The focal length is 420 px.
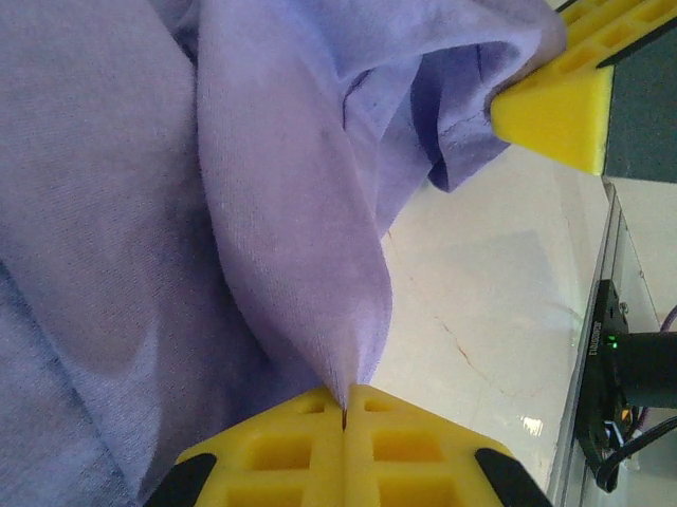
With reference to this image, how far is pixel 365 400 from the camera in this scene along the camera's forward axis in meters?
0.08

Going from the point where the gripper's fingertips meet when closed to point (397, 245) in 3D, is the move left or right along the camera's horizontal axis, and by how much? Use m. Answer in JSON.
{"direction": "right", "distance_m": 0.024}

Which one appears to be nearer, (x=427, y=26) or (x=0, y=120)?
(x=0, y=120)

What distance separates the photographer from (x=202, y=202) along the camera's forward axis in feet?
0.33

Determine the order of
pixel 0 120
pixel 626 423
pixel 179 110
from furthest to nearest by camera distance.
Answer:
pixel 626 423 → pixel 179 110 → pixel 0 120

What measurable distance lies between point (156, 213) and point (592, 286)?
0.42 meters

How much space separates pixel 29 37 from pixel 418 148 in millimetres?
135

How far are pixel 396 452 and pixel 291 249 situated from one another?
4.9 cm

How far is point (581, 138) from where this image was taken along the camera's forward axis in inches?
4.99

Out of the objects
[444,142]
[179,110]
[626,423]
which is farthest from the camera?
[626,423]

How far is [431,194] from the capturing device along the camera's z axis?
0.21 metres

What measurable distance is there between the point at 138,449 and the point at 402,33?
12.6cm

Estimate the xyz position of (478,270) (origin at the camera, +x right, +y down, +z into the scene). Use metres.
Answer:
(0.078, 0.010, 0.232)

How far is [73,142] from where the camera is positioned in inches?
3.27

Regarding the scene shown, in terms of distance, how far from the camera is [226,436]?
6.9cm

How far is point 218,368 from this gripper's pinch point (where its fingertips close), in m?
0.03

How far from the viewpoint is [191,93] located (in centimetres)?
9.9

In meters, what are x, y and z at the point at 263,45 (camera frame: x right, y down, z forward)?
(-0.020, -0.055, 0.109)

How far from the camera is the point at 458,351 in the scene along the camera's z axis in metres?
0.20

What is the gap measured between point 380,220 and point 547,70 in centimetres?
7.6

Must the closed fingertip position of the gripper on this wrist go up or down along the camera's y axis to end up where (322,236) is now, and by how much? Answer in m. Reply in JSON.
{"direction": "up", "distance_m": 0.039}

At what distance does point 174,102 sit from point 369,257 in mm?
61

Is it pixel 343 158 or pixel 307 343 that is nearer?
pixel 307 343

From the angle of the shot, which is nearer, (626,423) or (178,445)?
(178,445)

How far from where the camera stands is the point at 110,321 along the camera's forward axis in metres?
0.09

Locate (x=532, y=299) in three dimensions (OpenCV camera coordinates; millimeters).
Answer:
(132, 32, 283)

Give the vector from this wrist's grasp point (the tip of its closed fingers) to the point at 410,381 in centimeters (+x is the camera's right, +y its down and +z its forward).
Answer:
(2.8, 1.8, 7.7)
